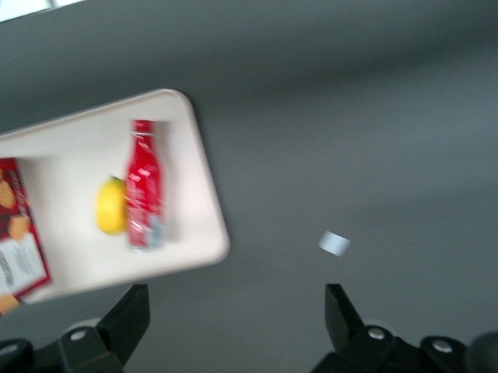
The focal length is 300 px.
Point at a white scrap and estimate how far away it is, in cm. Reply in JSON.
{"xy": [334, 242], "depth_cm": 45.6}
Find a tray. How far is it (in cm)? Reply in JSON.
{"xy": [205, 172], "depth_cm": 44.5}
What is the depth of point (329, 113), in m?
0.44
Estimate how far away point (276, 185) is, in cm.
45.0
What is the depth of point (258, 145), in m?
0.44
